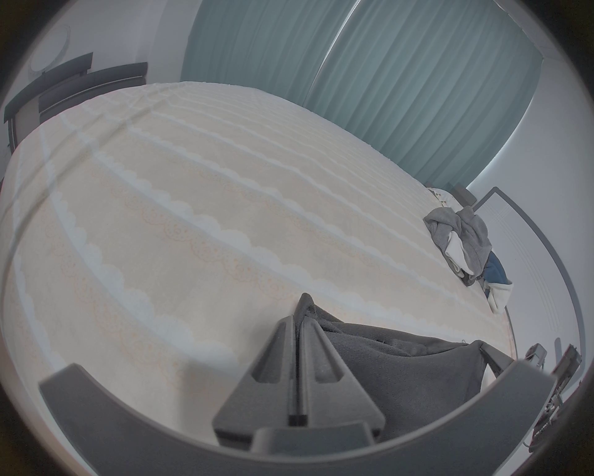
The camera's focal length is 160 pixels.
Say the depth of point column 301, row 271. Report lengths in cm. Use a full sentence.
The distance from the camera to point column 301, row 271 is 13.1 centimetres.
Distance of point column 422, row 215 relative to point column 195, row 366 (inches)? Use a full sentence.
A straight line from point column 195, row 366 to point column 422, row 215 would be 22.8 inches long.
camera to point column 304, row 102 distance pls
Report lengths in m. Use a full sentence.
The z-distance from the camera to point column 304, row 102 is 1.133 metres.
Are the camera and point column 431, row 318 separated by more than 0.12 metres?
yes
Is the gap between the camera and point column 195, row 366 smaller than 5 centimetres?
no
